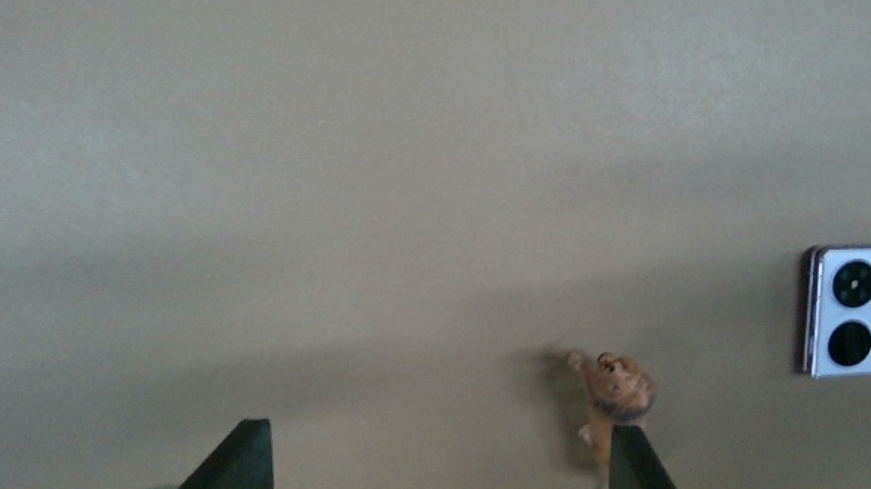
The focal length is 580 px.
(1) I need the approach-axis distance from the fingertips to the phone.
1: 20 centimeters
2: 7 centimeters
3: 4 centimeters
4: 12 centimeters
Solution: 1
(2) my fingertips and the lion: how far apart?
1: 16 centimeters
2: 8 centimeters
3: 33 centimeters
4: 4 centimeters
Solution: 1
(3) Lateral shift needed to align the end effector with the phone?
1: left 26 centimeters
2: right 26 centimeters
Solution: 2
